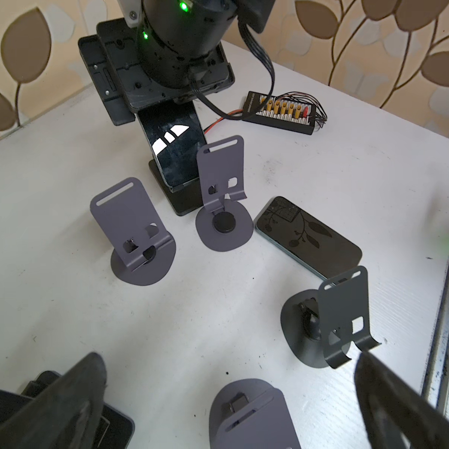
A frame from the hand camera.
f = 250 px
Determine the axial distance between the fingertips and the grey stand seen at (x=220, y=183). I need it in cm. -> 24 centimetres
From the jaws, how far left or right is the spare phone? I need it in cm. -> right 11 centimetres
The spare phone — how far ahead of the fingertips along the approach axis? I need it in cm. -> 25 centimetres
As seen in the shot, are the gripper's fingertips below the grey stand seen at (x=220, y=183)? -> yes
